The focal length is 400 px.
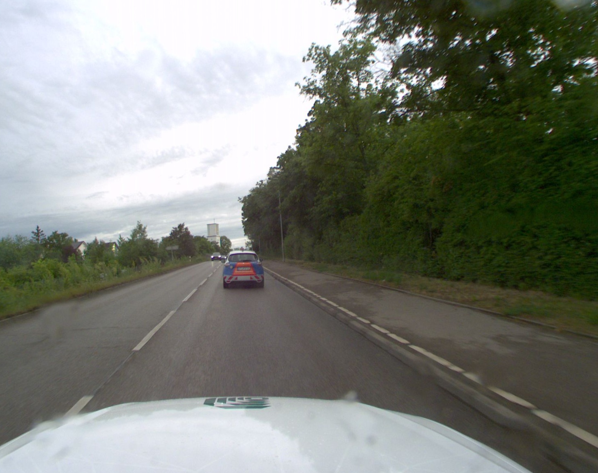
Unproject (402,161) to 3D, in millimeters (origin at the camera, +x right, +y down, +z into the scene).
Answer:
(3847, -2880, 16411)

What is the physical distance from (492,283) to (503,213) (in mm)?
1762

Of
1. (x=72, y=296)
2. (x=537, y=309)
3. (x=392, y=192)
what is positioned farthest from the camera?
(x=392, y=192)

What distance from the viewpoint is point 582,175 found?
8.52m

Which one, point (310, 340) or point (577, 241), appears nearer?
point (310, 340)

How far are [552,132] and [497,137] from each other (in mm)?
1009

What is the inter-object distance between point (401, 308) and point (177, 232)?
190 ft

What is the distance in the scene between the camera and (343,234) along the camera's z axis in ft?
76.3

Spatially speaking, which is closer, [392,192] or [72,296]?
[72,296]

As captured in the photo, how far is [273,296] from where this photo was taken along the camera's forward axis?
42.4 feet

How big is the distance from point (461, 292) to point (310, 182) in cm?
2147

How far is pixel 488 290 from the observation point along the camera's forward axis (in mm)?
10408

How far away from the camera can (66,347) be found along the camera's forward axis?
19.5 ft

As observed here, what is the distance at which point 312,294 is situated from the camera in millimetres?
12261

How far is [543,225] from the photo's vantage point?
942cm

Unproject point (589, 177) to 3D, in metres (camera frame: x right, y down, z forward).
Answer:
(5.14, -1.04, 8.26)

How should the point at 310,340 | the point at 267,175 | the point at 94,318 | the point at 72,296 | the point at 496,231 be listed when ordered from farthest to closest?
1. the point at 267,175
2. the point at 72,296
3. the point at 496,231
4. the point at 94,318
5. the point at 310,340

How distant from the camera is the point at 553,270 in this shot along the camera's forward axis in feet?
30.3

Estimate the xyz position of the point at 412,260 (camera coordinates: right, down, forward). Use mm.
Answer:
(4052, 874, 15715)

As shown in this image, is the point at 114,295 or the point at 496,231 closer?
the point at 496,231

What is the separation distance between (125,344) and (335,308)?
4949mm

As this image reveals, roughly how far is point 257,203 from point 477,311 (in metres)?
51.3

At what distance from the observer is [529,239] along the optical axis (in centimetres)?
964
